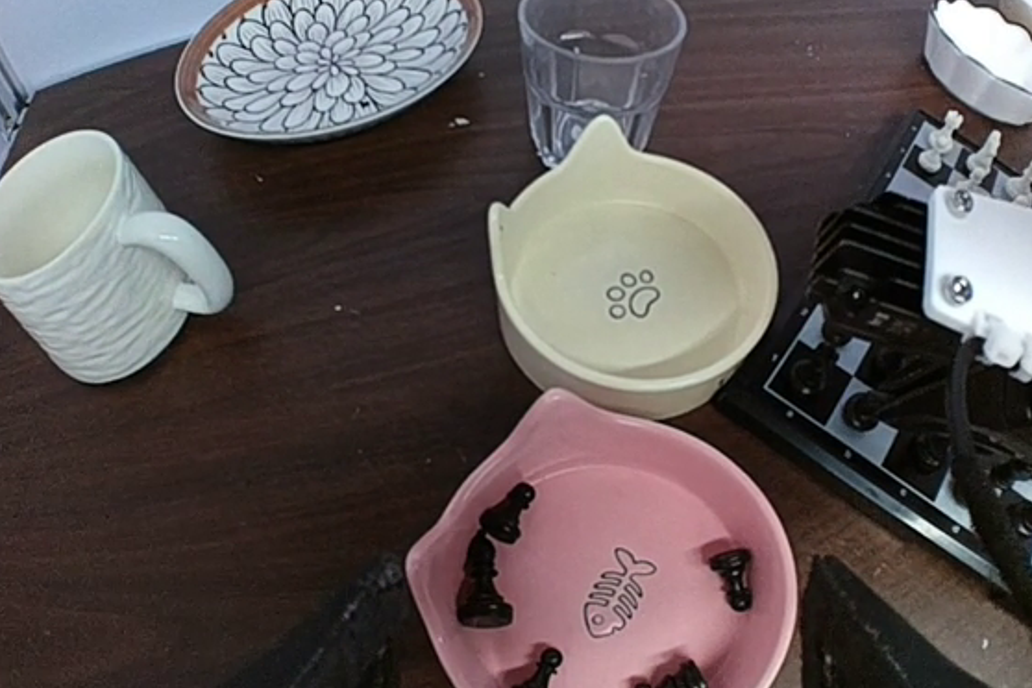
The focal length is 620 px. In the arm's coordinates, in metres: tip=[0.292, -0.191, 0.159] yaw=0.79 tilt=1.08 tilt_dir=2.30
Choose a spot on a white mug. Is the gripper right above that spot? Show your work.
White mug: at (98, 270)
Where the gripper would land: (567, 639)
Offset right in the picture ≈ -0.207 m
Offset up in the picture ≈ 0.110 m
Picture right, in the arm's axes = (cos(yaw), sin(yaw)) = (cos(0.79), sin(0.79)) = (0.704, 0.710)
Picture up, in the arm's axes = (-sin(yaw), cos(yaw)) = (-0.710, 0.704)
Move = offset right × picture right + offset up × picture up = -0.207 × (0.704, 0.710) + 0.110 × (-0.710, 0.704) = (-0.224, -0.070) m
Target = tip + move = (0.292, -0.191) + (-0.224, -0.070) = (0.068, -0.261) m
Distance to move = √((-0.224)² + (-0.070)²) = 0.235 m
Lined up (within 0.02 m)? 0.235 ≥ 0.02, so no
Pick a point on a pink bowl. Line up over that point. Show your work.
Pink bowl: at (638, 496)
Where the gripper would land: (567, 639)
Offset right in the picture ≈ 0.028 m
Offset up in the picture ≈ 0.059 m
Picture right, in the arm's axes = (cos(yaw), sin(yaw)) = (cos(0.79), sin(0.79)) = (0.704, 0.710)
Picture up, in the arm's axes = (-sin(yaw), cos(yaw)) = (-0.710, 0.704)
Move = offset right × picture right + offset up × picture up = 0.028 × (0.704, 0.710) + 0.059 × (-0.710, 0.704) = (-0.022, 0.061) m
Target = tip + move = (0.292, -0.191) + (-0.022, 0.061) = (0.270, -0.130) m
Distance to move = √((-0.022)² + 0.061²) = 0.065 m
Lined up already (within 0.02 m)? 0.065 ≥ 0.02, so no
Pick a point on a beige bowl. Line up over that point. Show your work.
Beige bowl: at (638, 274)
Where the gripper would land: (567, 639)
Offset right in the picture ≈ 0.030 m
Offset up in the picture ≈ 0.166 m
Picture right, in the arm's axes = (cos(yaw), sin(yaw)) = (cos(0.79), sin(0.79)) = (0.704, 0.710)
Picture up, in the arm's axes = (-sin(yaw), cos(yaw)) = (-0.710, 0.704)
Move = offset right × picture right + offset up × picture up = 0.030 × (0.704, 0.710) + 0.166 × (-0.710, 0.704) = (-0.097, 0.138) m
Target = tip + move = (0.292, -0.191) + (-0.097, 0.138) = (0.195, -0.053) m
Distance to move = √((-0.097)² + 0.138²) = 0.169 m
Lined up already (within 0.02 m)? 0.169 ≥ 0.02, so no
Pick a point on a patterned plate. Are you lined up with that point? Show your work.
Patterned plate: at (333, 47)
Where the gripper would land: (567, 639)
Offset right in the picture ≈ -0.177 m
Offset up in the picture ≈ 0.344 m
Picture right, in the arm's axes = (cos(yaw), sin(yaw)) = (cos(0.79), sin(0.79)) = (0.704, 0.710)
Picture up, in the arm's axes = (-sin(yaw), cos(yaw)) = (-0.710, 0.704)
Move = offset right × picture right + offset up × picture up = -0.177 × (0.704, 0.710) + 0.344 × (-0.710, 0.704) = (-0.369, 0.117) m
Target = tip + move = (0.292, -0.191) + (-0.369, 0.117) = (-0.077, -0.074) m
Distance to move = √((-0.369)² + 0.117²) = 0.387 m
Lined up (within 0.02 m)? 0.387 ≥ 0.02, so no
